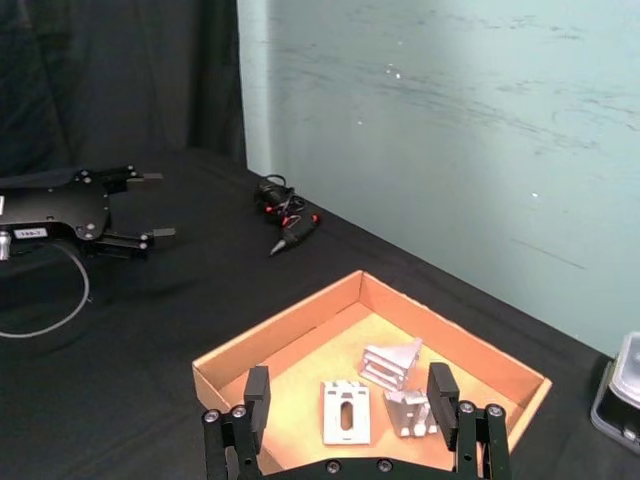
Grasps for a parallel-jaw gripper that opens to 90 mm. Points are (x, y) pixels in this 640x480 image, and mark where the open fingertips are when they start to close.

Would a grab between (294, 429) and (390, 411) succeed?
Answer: No

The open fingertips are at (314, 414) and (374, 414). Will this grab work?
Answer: Yes

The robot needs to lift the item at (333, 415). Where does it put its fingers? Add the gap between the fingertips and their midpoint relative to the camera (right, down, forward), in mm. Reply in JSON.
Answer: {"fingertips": [[309, 417], [380, 420]], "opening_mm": 55, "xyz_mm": [20, 138, 302]}

